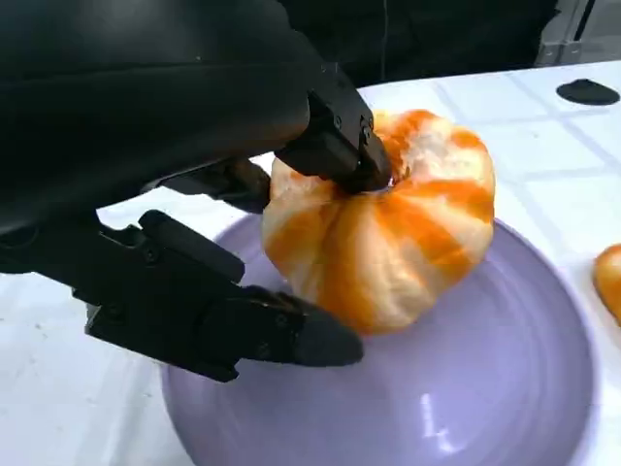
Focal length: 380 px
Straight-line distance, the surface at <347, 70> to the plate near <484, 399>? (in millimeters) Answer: 573 mm or so.
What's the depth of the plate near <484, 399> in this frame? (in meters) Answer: Roughly 0.171 m.
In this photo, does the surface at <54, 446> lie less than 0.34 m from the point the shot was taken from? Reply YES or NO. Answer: YES.
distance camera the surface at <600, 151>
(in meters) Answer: About 0.318 m from the camera.
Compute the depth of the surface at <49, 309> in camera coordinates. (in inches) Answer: The surface at <49, 309> sits about 9.2 in away.
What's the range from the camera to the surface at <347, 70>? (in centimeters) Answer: Close to 62.8 cm.
